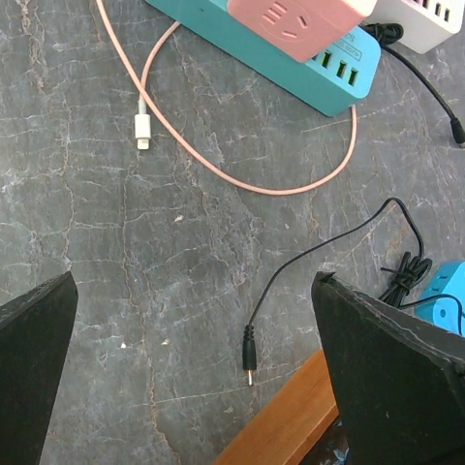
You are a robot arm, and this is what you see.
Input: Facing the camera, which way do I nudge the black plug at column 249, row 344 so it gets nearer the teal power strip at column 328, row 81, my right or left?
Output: left
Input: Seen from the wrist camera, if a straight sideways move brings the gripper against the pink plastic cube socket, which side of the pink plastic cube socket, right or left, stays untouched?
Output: right
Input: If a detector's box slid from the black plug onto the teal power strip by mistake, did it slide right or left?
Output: right
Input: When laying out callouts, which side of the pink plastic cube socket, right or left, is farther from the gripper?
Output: right
